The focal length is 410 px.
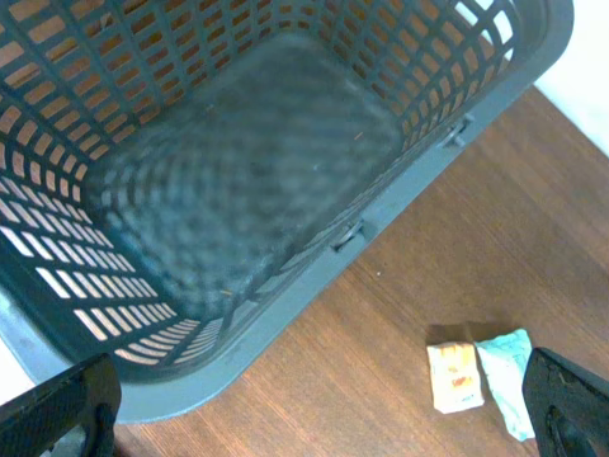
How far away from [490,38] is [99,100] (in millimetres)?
386

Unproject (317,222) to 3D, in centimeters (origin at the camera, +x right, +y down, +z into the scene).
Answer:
(1.7, -0.7, 50.6)

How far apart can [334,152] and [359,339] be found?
237 millimetres

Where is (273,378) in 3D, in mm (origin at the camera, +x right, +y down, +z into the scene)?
(-36, 177, 486)

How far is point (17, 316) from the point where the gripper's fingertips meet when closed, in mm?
177

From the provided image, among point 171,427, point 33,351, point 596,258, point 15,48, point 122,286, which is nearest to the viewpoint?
point 33,351

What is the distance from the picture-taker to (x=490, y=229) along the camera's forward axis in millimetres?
556

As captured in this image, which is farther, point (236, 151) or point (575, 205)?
point (575, 205)

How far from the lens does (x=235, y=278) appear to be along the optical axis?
1.590 ft

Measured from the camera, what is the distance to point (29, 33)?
1.055ft

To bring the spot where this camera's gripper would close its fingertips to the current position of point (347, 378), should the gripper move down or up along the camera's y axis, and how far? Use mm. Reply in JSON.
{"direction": "down", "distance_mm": 147}

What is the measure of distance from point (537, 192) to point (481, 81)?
27.8 cm

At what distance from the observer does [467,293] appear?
20.97 inches

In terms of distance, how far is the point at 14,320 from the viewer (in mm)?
202

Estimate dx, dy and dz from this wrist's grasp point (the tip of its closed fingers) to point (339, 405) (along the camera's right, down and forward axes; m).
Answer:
(0.038, 0.177, 0.392)

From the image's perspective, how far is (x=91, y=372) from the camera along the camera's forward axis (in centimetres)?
8.7

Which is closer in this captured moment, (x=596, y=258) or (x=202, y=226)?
(x=202, y=226)

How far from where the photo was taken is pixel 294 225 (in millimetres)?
505

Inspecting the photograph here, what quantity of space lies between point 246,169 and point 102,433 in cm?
44.1

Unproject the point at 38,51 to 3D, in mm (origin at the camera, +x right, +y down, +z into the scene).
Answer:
(-196, -131, 312)

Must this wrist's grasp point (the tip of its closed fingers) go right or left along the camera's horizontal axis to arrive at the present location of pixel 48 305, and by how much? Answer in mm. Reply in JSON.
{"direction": "left", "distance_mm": 137}

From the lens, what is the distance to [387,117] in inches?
21.34

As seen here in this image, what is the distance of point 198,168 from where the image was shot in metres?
0.509

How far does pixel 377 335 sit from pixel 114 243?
0.330m

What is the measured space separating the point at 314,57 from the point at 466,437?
20.71 inches

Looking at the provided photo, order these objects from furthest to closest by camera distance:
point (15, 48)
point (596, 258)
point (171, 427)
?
point (596, 258), point (171, 427), point (15, 48)

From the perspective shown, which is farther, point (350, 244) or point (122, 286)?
point (122, 286)
